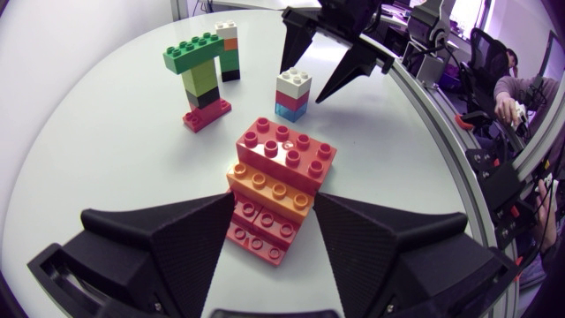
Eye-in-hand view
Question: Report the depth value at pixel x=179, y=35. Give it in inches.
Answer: 19.9 inches

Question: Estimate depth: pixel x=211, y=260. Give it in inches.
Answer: 3.4 inches

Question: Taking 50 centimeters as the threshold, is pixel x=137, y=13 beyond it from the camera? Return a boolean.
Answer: True

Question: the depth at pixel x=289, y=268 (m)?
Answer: 0.146 meters

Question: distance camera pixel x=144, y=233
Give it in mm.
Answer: 45 millimeters

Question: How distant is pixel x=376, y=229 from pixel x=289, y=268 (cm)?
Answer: 11.5 centimeters

